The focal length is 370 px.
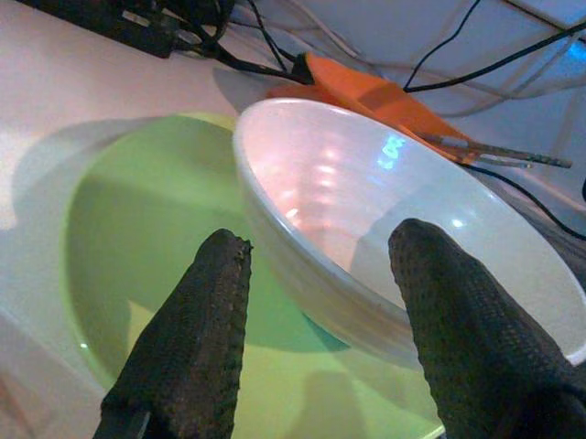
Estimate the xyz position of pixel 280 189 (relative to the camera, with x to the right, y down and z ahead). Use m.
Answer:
(-0.006, -0.016, 0.185)

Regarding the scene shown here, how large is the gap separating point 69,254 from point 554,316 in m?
0.20

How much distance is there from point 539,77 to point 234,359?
0.55 meters

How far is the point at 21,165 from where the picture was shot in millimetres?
193

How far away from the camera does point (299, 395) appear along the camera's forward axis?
5.68 inches

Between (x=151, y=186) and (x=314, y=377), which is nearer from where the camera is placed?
(x=314, y=377)

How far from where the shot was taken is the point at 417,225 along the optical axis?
9.8 cm

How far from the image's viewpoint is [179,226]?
0.18 metres

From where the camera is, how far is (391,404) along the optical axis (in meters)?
0.16

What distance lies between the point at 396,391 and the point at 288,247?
97 millimetres

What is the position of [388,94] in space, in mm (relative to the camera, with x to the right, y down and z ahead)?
(113, -151, 433)

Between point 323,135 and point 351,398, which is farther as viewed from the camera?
point 323,135

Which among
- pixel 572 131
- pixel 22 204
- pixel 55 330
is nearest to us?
pixel 55 330

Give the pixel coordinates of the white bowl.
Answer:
(385, 247)

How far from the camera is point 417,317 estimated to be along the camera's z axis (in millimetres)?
82

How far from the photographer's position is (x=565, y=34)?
1.383 feet

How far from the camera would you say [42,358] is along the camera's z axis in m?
0.14

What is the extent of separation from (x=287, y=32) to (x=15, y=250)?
510 millimetres

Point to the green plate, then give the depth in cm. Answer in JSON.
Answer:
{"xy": [137, 247], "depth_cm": 15.9}
